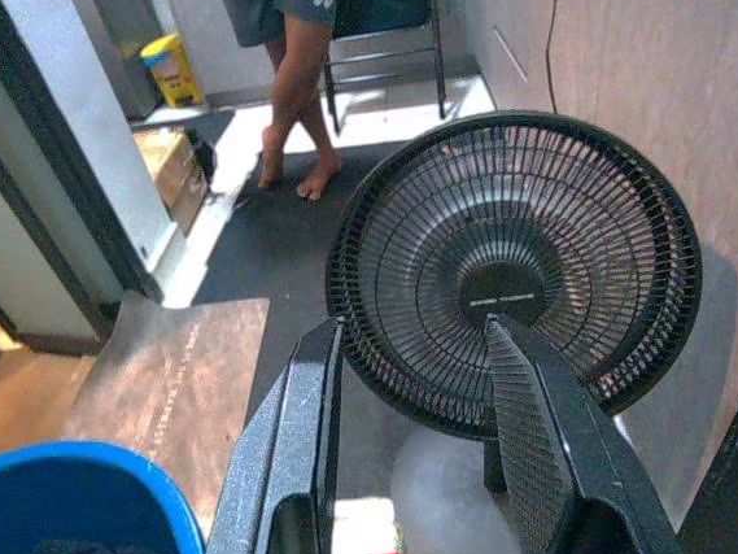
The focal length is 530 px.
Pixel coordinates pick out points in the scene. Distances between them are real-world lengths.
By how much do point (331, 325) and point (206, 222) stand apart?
157.1 cm

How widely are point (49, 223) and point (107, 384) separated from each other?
358 mm

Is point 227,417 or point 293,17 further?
point 293,17

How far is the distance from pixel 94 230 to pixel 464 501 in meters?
0.948

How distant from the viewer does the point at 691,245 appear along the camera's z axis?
0.451 m

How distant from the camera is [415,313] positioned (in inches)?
20.80

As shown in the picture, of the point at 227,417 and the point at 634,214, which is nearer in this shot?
the point at 634,214

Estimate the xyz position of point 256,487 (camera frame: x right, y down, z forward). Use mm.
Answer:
(-15, 28, 72)

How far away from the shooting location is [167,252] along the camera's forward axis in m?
1.383

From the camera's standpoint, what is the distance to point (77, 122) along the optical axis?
1.094 m

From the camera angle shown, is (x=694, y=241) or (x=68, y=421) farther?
(x=68, y=421)

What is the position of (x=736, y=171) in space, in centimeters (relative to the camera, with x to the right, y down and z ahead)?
(31.6, -9.1, 45.3)

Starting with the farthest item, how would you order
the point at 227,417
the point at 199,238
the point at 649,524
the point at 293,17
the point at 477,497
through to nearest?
1. the point at 199,238
2. the point at 293,17
3. the point at 227,417
4. the point at 477,497
5. the point at 649,524

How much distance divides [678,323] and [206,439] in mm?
836

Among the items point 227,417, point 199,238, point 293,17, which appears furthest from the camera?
point 199,238

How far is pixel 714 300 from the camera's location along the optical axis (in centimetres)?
51.5

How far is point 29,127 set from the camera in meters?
1.016

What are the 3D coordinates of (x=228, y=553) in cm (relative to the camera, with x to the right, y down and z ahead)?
(-1.8, 3.5, 6.7)

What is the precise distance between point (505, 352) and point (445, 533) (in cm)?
79.5

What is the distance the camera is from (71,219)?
1.125 metres

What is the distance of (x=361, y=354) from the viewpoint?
55.4cm

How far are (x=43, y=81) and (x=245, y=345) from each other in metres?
0.665

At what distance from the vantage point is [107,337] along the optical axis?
117.7cm
